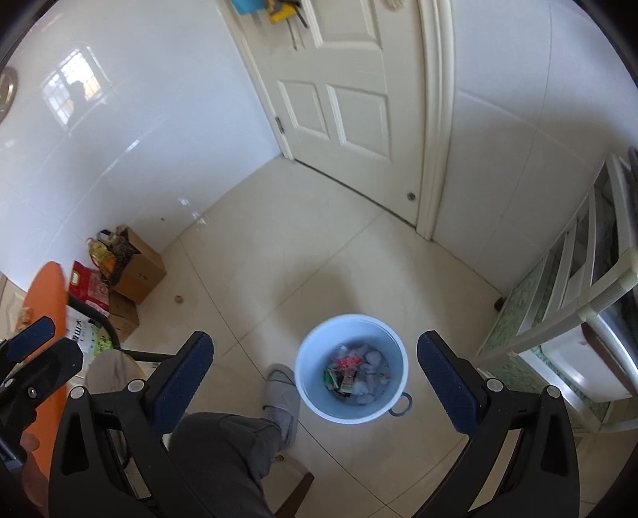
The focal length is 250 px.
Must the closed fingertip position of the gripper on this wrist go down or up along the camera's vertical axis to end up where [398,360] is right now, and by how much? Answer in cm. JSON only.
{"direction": "down", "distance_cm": 19.9}

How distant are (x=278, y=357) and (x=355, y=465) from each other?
46.6 centimetres

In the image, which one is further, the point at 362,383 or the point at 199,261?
the point at 199,261

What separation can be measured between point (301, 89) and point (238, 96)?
0.426 metres

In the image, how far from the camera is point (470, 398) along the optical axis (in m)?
0.061

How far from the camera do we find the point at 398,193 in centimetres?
89.5

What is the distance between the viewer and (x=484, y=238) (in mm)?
643

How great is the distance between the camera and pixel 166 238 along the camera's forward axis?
1.253 metres

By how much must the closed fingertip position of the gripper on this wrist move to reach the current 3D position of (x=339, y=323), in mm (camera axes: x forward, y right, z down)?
(463, 66, 116)

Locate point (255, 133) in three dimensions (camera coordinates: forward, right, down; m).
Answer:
(1.250, -0.324, -0.738)

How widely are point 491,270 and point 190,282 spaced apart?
4.187ft

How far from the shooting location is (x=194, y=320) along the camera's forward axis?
0.968 m

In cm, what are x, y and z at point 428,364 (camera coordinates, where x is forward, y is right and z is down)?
(9.4, 5.1, 4.5)

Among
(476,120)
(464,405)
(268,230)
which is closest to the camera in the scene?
(464,405)

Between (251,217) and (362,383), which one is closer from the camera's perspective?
(362,383)

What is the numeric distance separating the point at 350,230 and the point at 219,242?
0.640 m

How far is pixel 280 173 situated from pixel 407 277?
0.905 meters

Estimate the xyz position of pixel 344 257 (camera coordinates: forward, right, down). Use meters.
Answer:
(0.961, 0.127, -0.018)

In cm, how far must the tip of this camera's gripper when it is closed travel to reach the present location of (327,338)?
51.9

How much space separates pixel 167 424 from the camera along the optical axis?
0.199ft

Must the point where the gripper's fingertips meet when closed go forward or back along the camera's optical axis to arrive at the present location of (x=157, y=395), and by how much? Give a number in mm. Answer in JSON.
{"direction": "back", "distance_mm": 68}

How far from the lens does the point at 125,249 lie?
951mm

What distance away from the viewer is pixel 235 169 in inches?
51.69

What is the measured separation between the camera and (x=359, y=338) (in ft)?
2.206

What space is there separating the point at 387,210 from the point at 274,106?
781 mm

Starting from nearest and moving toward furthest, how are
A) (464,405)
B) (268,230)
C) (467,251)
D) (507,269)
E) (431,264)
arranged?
(464,405)
(507,269)
(467,251)
(431,264)
(268,230)

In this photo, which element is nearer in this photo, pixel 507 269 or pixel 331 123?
pixel 507 269
